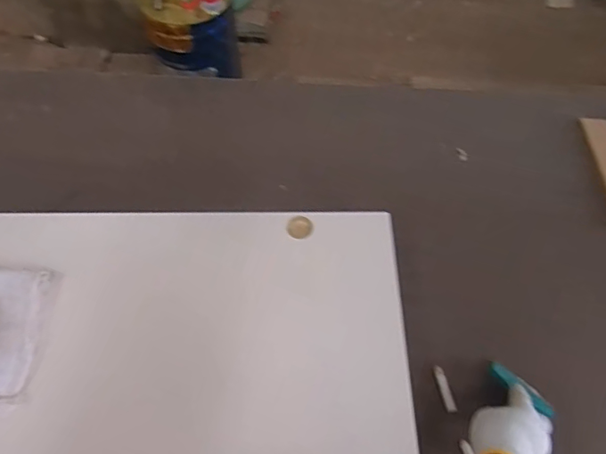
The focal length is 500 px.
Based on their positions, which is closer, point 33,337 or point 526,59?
point 33,337

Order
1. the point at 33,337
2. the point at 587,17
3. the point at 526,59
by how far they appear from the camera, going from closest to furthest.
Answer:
the point at 33,337
the point at 526,59
the point at 587,17

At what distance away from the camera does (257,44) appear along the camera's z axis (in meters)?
1.871

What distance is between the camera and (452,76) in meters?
1.765

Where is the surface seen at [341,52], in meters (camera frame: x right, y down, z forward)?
(0.143, -0.646, 1.860)

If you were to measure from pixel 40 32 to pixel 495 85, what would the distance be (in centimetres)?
167.9

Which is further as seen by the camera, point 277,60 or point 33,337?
point 277,60

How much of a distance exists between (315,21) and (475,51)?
0.594 meters

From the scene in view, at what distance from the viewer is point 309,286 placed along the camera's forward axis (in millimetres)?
635

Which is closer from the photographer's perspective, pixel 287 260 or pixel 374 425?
pixel 374 425

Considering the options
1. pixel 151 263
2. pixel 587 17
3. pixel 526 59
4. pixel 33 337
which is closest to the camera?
pixel 33 337

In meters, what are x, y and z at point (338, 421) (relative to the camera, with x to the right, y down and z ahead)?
(0.040, 0.222, 0.572)

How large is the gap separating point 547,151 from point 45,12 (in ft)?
5.203

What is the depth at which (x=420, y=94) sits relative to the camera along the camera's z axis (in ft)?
3.370

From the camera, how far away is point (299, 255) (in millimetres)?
645

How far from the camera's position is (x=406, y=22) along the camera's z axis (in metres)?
1.881

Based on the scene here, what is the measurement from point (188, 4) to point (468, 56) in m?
0.989

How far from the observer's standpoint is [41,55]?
1.841 metres

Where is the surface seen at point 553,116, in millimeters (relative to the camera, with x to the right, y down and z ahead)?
(472, -209, 946)

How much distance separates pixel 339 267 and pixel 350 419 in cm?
17.8

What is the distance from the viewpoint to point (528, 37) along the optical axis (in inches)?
70.82

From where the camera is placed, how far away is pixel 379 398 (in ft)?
1.847

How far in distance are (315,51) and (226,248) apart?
4.551 ft
